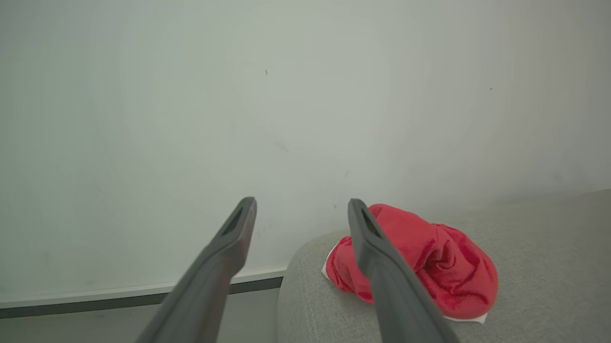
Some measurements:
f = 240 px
Question: distance from camera to the pale wall at (x=287, y=95) (inches)? Format: JSON
Answer: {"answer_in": 19.7}

Question: how far apart the pale wall at (x=287, y=95) and the surface at (x=512, y=191)
Give it in inches. Format: JSON
Answer: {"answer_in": 29.0}

Question: What distance separates the surface at (x=394, y=311) from the surface at (x=330, y=260) (inches)? Format: JSON
Answer: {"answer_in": 9.3}

Question: Need to know the nearer one: the surface at (x=317, y=253) or the surface at (x=512, y=191). Format: JSON
Answer: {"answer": "surface at (x=317, y=253)"}

